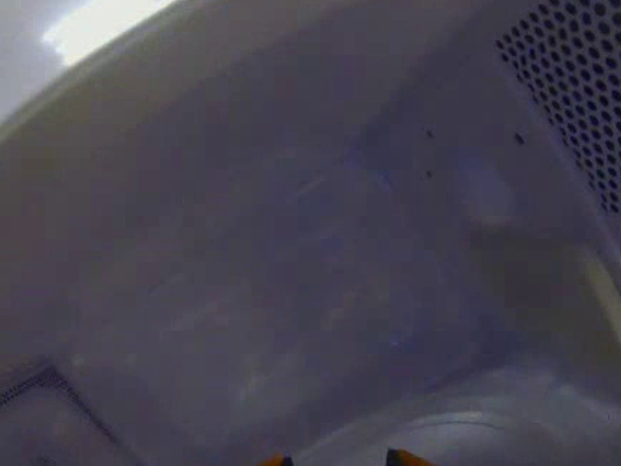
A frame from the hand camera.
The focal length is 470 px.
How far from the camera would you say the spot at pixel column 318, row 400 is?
~27.1cm
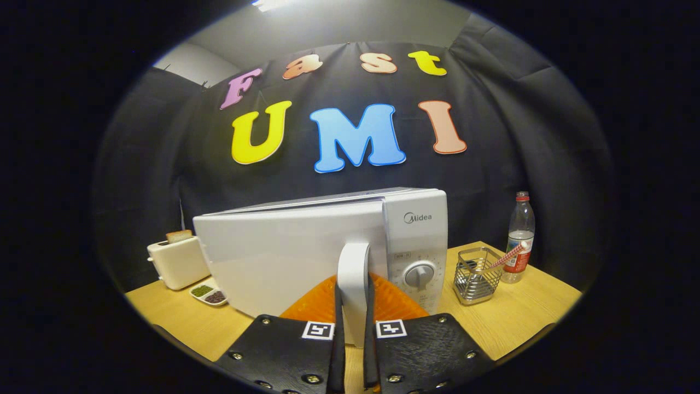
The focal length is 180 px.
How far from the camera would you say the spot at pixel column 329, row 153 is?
~62.9cm
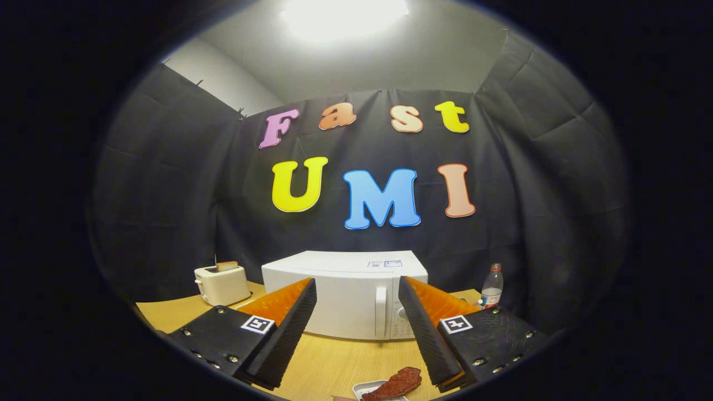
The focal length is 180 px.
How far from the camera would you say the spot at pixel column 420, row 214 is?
~77.4cm
